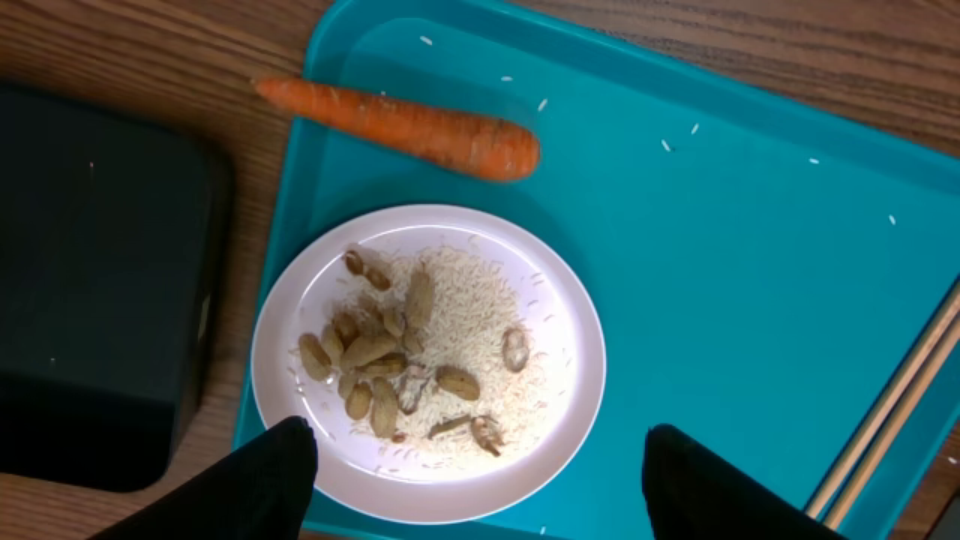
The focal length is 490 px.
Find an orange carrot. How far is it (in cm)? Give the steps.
Pixel: (477, 144)
Edges: (269, 101), (538, 159)
Size in the image = sqrt((538 - 269)^2 + (159 - 101)^2) = 275 px
Real size ≈ 12.2 cm
Distance from the camera = focal length * real size / size in the image = 490 * 12.2 / 275 = 21.7 cm
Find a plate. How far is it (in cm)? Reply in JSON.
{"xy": [435, 488], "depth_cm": 29.1}
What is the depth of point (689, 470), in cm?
7.6
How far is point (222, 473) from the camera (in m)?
0.07
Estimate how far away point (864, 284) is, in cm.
28.3
